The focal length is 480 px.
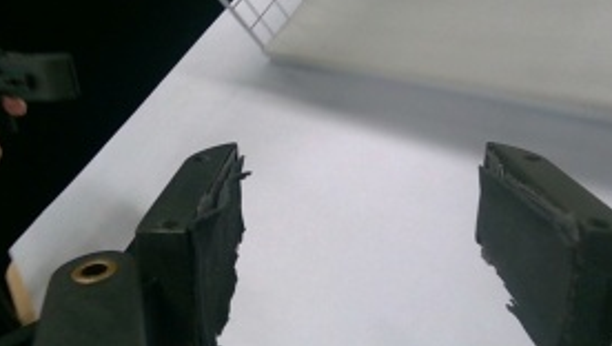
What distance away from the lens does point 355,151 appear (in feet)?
1.088

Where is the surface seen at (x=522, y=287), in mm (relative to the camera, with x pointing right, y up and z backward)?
(37, -20, -83)

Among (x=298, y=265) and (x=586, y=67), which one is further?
(x=298, y=265)

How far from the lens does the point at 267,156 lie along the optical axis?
383mm

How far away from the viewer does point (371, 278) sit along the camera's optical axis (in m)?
0.268

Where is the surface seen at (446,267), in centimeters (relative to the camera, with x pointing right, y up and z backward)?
(7.2, -4.8, -24.6)

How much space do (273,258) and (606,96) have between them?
0.696ft

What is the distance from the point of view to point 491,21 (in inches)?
12.12

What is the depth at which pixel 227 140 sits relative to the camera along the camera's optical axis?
42.8 centimetres

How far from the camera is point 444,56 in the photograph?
0.316 m

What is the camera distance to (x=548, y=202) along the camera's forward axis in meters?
0.066

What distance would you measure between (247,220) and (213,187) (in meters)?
0.272

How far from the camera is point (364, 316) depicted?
0.257m

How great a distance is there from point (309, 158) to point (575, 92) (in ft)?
0.587

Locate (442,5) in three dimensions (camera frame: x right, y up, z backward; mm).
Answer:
(100, 123, -345)

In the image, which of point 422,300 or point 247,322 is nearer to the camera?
point 422,300

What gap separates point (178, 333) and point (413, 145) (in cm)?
25.0

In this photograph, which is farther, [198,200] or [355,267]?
[355,267]

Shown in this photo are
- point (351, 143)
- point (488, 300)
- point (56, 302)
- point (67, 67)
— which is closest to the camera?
point (56, 302)

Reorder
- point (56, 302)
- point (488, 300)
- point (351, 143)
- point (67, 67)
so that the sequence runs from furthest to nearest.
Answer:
point (351, 143)
point (67, 67)
point (488, 300)
point (56, 302)

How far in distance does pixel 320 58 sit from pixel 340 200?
0.145 m

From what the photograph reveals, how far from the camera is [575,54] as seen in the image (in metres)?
0.256

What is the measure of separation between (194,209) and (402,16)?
1.079 ft
